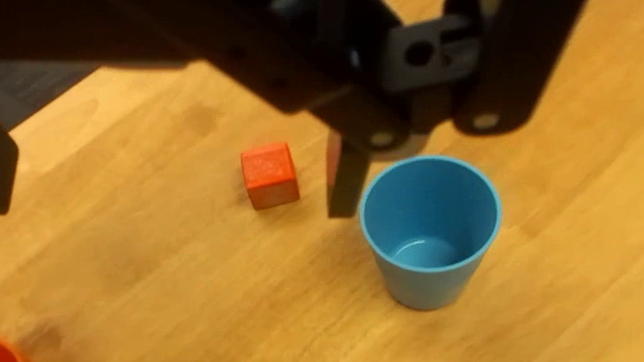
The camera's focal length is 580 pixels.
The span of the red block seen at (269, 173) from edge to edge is 3.8 centimetres.
